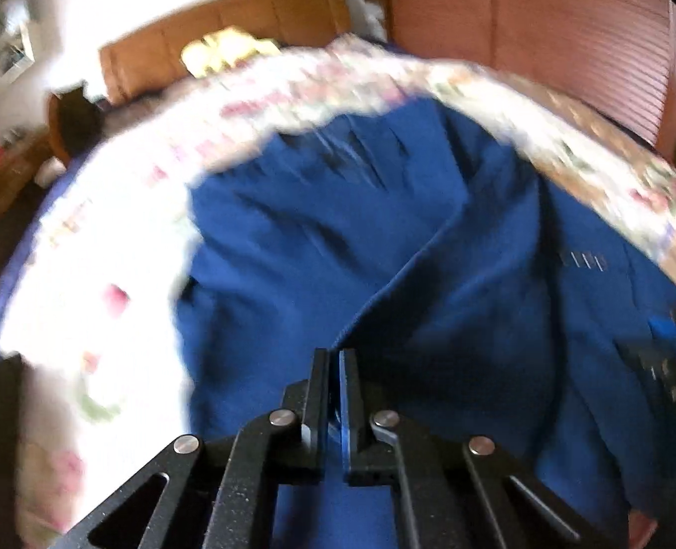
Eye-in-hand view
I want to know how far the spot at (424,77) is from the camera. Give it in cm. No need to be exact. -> ~67 cm
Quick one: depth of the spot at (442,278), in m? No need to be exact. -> ~0.23 m
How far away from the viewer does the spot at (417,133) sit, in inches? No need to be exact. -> ~16 in
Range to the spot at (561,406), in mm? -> ~148 mm
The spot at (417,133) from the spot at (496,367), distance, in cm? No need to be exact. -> ~36 cm
